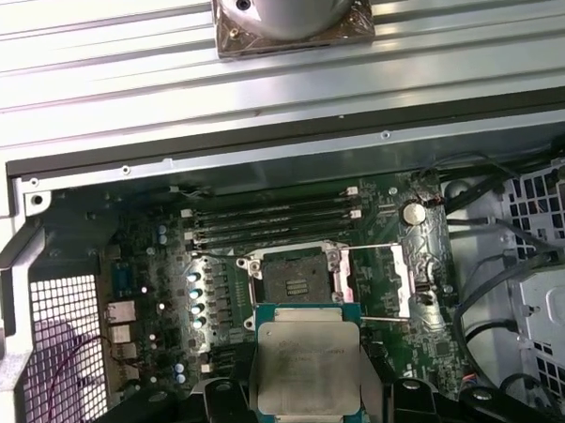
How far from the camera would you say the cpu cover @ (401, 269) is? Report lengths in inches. Approximately 11.6 in.
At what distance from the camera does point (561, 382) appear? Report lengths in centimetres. 29.9 cm from the camera.
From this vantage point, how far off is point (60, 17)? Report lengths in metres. I'd estimate 0.379 m.
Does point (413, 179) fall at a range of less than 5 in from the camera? No.
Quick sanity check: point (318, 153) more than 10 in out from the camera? No.
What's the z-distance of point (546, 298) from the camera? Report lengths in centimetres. The depth is 24.9 cm.
